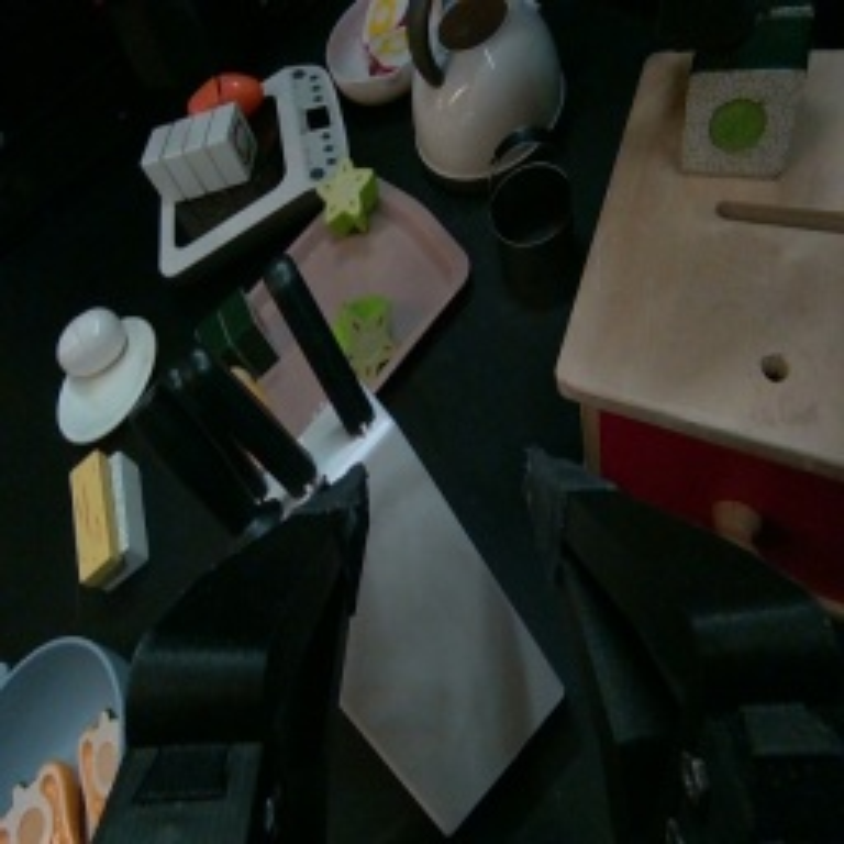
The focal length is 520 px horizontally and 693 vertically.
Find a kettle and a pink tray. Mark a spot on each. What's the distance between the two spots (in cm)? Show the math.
Kettle: pixel (489, 70), depth ≈ 35.0 cm
Pink tray: pixel (407, 255), depth ≈ 37.4 cm
Difference in the image plane ≈ 10.6 cm
Depth difference = 37.4 - 35.0 = 2.4 cm
Straight-line distance = √(difference in the image plane² + depth difference²) = √(10.6² + 2.4²) = 10.9 cm
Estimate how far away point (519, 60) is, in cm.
35.2
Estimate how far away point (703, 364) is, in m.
0.17
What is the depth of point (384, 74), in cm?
45.6
